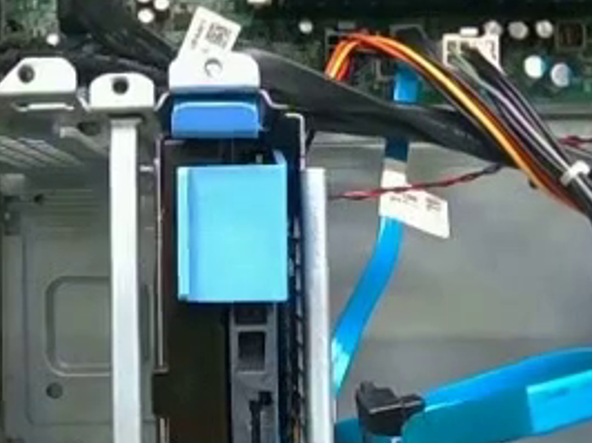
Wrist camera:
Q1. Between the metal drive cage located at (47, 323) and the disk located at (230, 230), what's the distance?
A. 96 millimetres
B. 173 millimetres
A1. B

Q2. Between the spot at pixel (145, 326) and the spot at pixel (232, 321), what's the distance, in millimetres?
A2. 18 millimetres

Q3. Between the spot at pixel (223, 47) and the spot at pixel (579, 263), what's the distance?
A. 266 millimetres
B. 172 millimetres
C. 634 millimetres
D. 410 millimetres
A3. B

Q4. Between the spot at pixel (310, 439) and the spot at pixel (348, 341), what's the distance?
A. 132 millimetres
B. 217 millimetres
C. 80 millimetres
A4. C

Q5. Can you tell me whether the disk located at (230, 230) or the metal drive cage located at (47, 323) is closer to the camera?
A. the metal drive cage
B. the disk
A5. B

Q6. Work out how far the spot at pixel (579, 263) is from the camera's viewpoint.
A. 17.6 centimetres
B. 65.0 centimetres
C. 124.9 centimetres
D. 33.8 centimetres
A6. D

